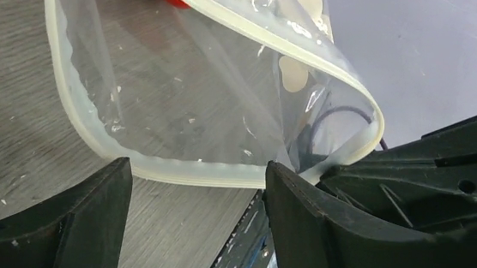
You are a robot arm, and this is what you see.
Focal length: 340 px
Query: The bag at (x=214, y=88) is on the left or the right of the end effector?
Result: Right, I think.
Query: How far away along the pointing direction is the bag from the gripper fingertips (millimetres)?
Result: 121 mm in the pointing direction.
